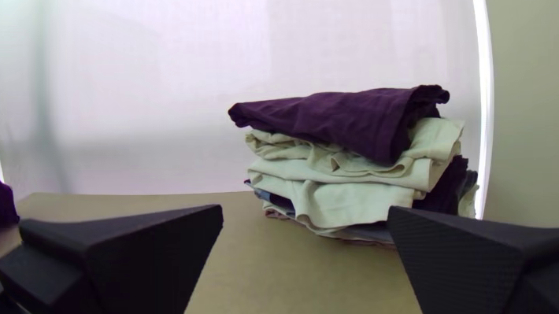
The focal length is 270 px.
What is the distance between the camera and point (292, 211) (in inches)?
15.56

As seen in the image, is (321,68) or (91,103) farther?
(91,103)

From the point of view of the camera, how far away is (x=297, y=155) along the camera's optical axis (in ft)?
1.243

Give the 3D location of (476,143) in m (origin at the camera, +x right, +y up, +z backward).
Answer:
(0.558, 0.032, -0.621)

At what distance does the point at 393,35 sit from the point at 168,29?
0.562 metres

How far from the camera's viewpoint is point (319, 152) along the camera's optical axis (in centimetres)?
33.4

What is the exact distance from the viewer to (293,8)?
56.4cm

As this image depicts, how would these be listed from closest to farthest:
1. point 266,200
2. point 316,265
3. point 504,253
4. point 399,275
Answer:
point 504,253, point 399,275, point 316,265, point 266,200

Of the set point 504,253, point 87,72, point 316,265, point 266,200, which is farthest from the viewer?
point 87,72

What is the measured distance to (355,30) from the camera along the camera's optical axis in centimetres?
56.8

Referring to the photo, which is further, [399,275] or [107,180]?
[107,180]

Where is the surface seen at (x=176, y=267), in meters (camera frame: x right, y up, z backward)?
(-0.032, -0.034, -0.073)

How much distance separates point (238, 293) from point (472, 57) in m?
0.760

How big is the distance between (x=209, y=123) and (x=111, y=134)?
325 mm

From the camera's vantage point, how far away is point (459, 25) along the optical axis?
0.537 m

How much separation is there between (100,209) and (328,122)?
0.554m

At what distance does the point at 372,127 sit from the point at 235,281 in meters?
0.231

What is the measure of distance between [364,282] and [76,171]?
2.990ft

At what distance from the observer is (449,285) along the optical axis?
0.059 metres

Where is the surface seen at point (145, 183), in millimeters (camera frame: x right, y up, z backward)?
(-386, -79, -707)

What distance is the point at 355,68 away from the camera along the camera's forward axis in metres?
0.594

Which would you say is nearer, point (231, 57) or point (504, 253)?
point (504, 253)

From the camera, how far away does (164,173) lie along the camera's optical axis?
69.5 cm
